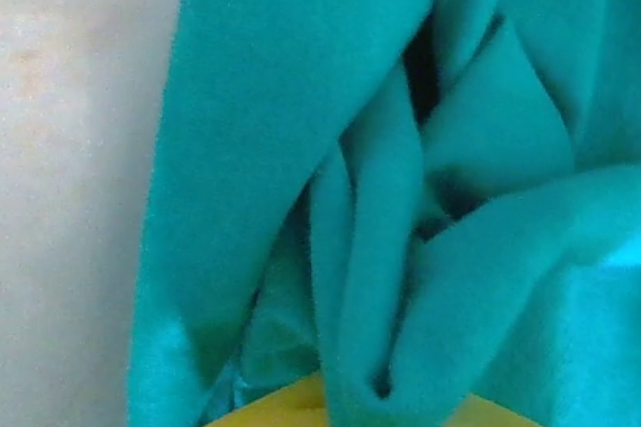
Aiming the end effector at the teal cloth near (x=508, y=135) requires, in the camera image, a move up.
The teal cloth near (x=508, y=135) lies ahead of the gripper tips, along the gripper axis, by 3 centimeters.
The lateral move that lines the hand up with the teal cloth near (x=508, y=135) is 2 centimeters to the right.
